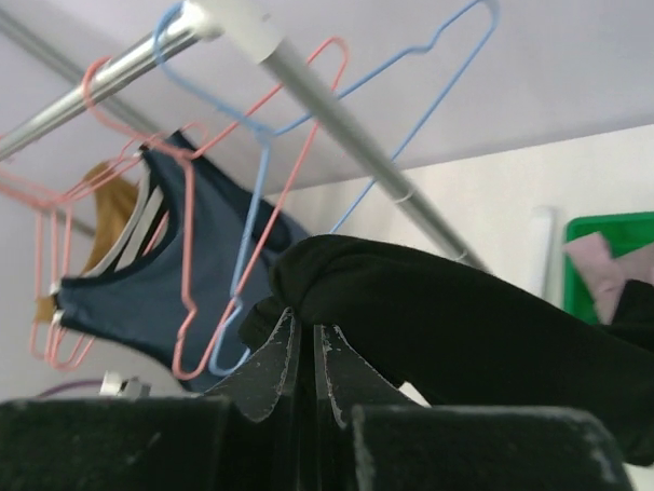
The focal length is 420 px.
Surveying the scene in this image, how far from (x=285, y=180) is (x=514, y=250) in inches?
22.51

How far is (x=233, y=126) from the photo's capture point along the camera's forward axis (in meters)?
0.82

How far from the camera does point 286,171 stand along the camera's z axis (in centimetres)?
100.1

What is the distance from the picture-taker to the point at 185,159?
2.033ft

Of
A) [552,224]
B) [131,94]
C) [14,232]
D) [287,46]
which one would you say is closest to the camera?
[287,46]

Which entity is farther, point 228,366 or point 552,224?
point 228,366

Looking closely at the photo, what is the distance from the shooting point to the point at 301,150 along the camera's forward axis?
2.992 feet

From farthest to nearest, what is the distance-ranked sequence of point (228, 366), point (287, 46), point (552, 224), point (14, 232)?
1. point (14, 232)
2. point (228, 366)
3. point (552, 224)
4. point (287, 46)

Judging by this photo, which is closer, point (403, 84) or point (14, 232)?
point (403, 84)

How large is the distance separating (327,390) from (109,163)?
0.72m

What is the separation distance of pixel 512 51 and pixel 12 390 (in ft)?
3.21

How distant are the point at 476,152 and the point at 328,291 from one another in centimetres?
72.5

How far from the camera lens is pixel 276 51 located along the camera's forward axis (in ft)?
0.78

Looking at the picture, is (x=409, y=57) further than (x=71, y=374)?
No

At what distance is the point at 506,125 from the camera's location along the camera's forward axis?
710mm

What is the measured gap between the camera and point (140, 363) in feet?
3.03

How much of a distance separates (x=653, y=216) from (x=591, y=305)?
0.13 m

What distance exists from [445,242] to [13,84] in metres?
0.82

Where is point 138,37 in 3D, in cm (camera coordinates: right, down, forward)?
(-32.4, -35.8, 72.1)

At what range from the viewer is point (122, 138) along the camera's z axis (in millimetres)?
908

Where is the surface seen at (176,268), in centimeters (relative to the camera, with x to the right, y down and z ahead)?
(-22.5, 3.4, 62.7)

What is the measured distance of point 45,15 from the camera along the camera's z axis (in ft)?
2.39

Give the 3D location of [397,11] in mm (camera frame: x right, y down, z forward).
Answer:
(95, -316, 573)
